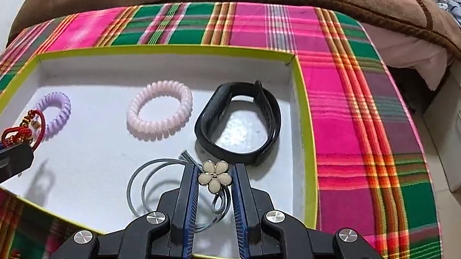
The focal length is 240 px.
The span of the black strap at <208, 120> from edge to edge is 5.4 cm.
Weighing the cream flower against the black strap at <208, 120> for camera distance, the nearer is the cream flower.
